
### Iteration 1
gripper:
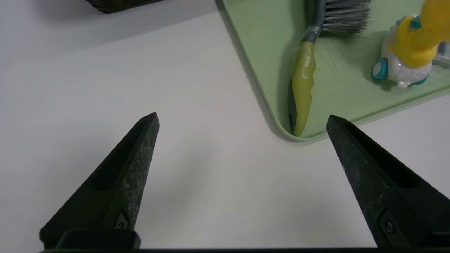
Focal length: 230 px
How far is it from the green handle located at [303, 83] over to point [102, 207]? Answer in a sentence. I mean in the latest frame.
Measured in 3D, the distance from the green handle located at [303, 83] to point [102, 207] is 24.9cm.
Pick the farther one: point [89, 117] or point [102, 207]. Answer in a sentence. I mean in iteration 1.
Between point [89, 117] and point [102, 207], the one lying at greater depth is point [89, 117].

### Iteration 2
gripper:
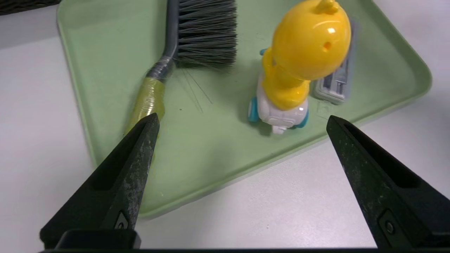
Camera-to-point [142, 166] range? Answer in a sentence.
The distance between the lens and point [142, 166] is 9.6cm.
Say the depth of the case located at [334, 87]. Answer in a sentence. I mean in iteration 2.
The depth at the case located at [334, 87] is 24.3cm.
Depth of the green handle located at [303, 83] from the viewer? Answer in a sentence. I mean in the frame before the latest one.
The image puts the green handle located at [303, 83] at a depth of 26.6cm.
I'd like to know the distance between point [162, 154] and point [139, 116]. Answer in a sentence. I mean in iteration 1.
The distance from point [162, 154] to point [139, 116] is 5.9cm.
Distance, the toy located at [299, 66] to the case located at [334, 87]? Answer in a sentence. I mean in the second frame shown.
A string stretched from the toy located at [299, 66] to the case located at [334, 87] would measure 11.2cm.
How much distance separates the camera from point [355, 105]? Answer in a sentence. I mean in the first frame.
The image puts point [355, 105] at a depth of 28.8cm.
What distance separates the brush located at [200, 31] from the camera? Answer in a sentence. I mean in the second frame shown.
The range from the camera to the brush located at [200, 31] is 22.4cm.
